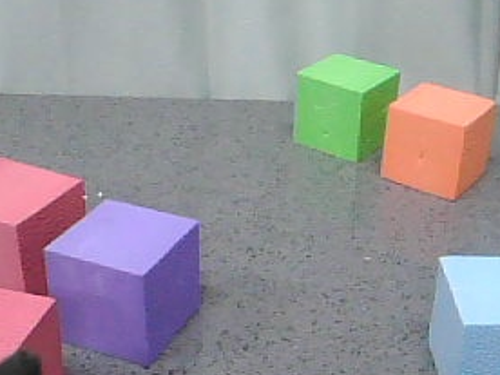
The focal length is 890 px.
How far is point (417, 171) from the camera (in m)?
0.656
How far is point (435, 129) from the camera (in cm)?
63.0
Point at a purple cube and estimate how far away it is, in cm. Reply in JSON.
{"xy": [125, 265], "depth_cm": 45.5}
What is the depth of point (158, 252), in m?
0.467
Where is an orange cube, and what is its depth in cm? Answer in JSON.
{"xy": [439, 129], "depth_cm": 62.9}
